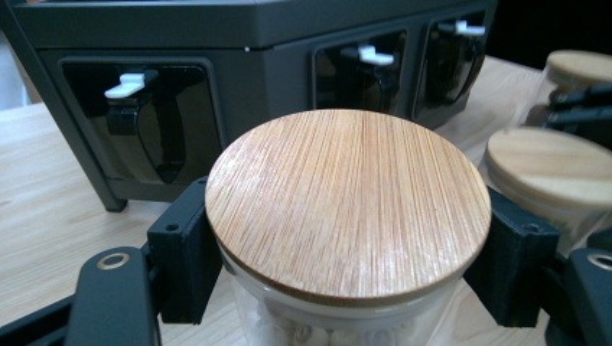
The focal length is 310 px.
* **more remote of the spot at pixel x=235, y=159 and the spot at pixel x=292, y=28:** The spot at pixel x=292, y=28
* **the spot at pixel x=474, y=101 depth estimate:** 36.0 centimeters
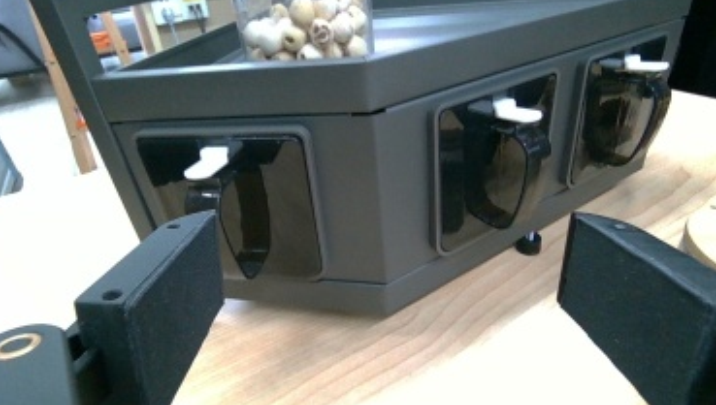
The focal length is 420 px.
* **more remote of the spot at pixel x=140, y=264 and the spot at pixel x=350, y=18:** The spot at pixel x=350, y=18
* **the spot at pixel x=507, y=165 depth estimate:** 18.3 centimeters
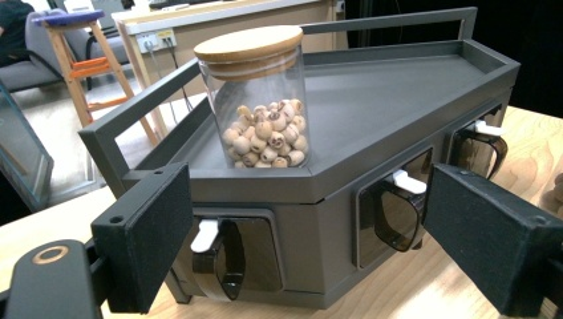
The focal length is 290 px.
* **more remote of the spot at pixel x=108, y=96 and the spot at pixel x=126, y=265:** The spot at pixel x=108, y=96
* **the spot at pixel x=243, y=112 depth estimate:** 17.0 centimeters
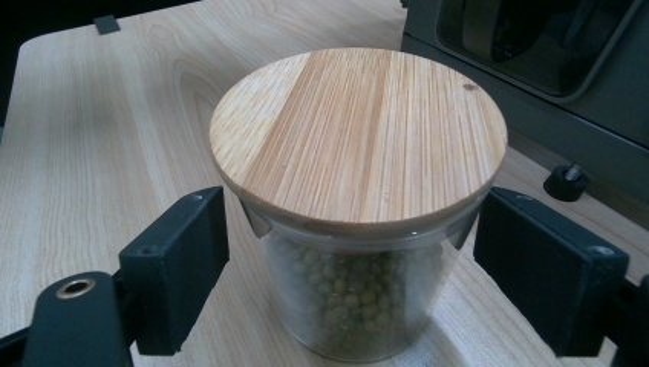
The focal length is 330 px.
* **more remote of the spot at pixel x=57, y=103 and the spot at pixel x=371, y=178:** The spot at pixel x=57, y=103
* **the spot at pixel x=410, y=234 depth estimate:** 6.2 centimeters
